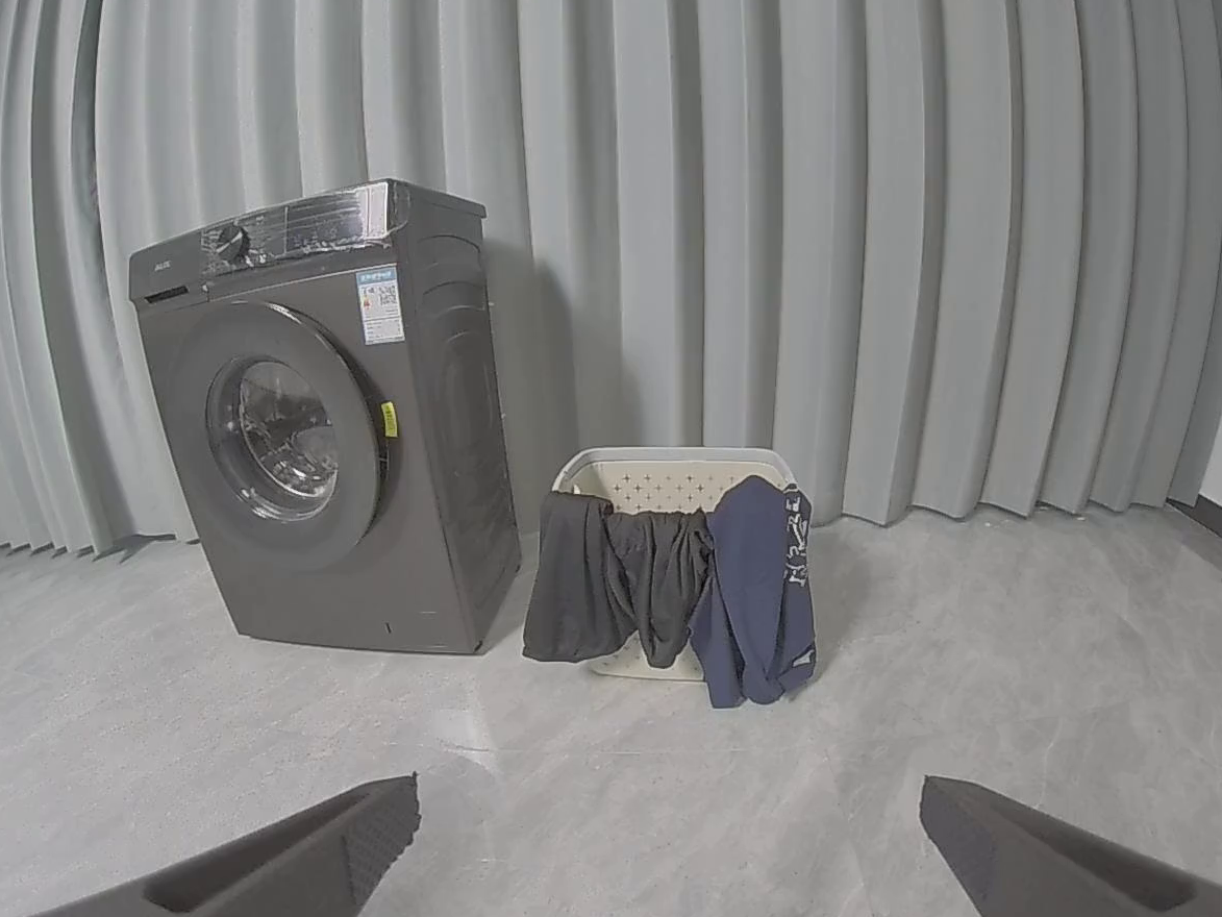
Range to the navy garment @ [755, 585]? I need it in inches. Around 30.3 inches.
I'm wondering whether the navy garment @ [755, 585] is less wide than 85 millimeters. nope
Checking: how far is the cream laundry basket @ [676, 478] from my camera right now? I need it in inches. That's 40.5 inches.
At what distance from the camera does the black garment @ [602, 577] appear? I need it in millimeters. 797 millimeters.
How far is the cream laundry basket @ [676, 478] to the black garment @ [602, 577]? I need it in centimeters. Best guess: 30.4 centimeters.
